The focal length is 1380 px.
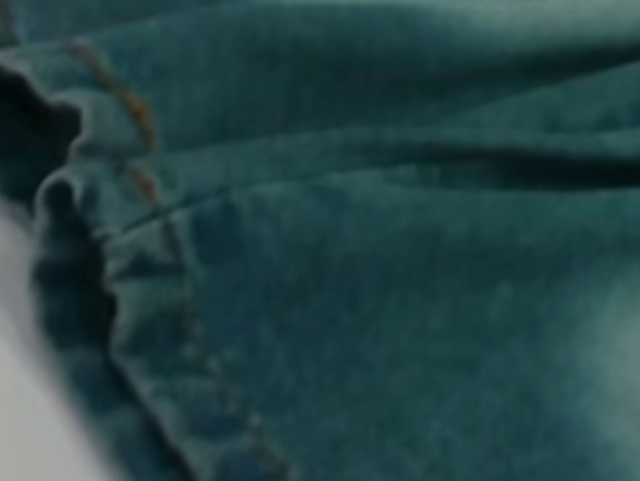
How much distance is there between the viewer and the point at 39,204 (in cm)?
24.9

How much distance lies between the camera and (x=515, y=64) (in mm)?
354

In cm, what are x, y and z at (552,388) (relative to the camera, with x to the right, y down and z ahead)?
(4.6, 3.0, 27.4)

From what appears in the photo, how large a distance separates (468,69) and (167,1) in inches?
2.96

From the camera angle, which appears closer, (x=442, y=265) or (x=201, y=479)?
(x=201, y=479)

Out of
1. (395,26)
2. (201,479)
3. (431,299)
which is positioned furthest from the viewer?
(395,26)

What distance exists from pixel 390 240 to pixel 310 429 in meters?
0.049

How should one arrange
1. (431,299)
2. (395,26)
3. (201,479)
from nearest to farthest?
(201,479), (431,299), (395,26)

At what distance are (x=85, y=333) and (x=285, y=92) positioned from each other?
8.6 centimetres

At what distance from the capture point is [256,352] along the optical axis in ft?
0.817

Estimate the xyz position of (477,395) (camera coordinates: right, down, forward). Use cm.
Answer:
(3.0, 3.0, 26.4)

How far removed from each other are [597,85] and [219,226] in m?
0.141

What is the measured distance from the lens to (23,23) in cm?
31.0

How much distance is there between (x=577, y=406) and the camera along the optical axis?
0.897ft

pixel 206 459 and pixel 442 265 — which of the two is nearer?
pixel 206 459

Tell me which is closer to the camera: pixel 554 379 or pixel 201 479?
pixel 201 479

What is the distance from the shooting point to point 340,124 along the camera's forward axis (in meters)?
0.320

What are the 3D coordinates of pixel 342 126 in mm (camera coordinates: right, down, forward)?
(5, -26, 320)

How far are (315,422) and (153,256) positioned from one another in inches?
1.60

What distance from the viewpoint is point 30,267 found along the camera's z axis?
0.828 feet

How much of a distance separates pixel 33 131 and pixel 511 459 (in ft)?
0.379

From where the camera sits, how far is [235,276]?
25.4 centimetres

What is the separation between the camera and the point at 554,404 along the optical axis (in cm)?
27.1
